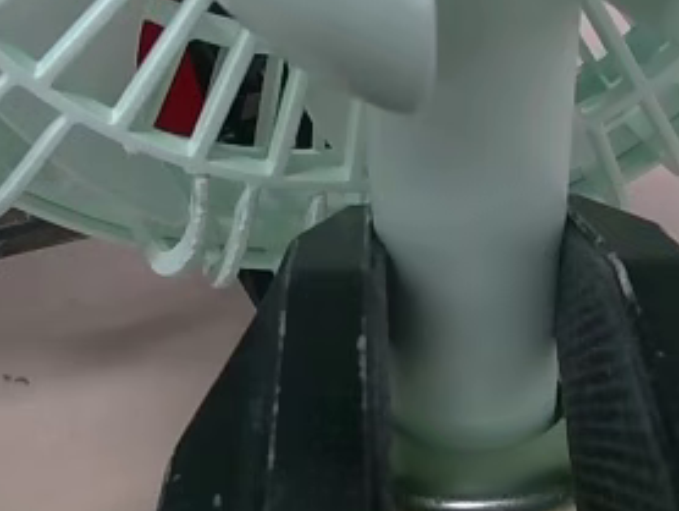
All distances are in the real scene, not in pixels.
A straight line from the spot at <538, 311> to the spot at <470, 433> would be 1.4 cm long.
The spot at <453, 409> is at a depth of 9.1 cm.
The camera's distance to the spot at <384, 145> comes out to 7.6 cm.
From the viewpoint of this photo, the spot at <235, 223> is 10.2 cm away.
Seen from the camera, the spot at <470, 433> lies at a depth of 9.3 cm.
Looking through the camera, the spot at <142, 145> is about 9.2 cm away.
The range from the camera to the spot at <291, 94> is 9.5 cm.
